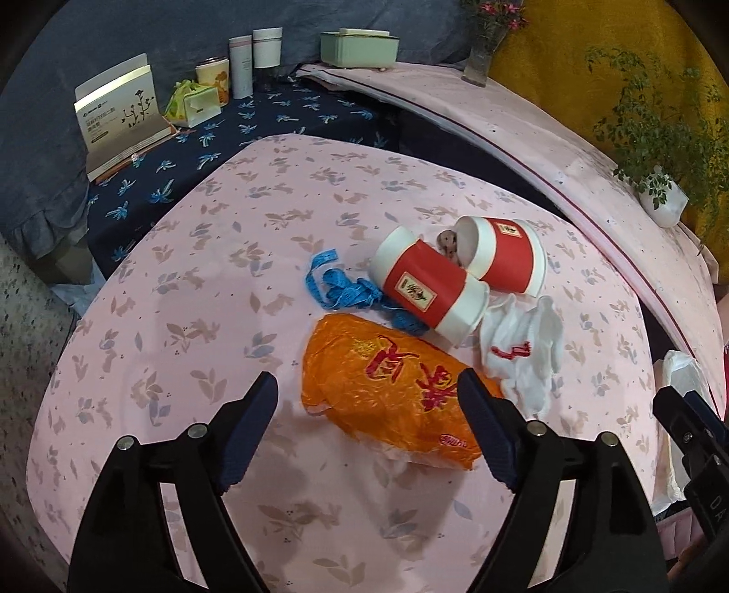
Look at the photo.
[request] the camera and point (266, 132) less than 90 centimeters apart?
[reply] yes
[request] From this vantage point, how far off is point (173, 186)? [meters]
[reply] 0.338 meters
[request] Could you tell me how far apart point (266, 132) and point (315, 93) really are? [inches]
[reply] 11.5 inches
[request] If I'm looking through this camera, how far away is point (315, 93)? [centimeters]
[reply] 60.9 centimeters
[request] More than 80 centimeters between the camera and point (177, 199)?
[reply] no
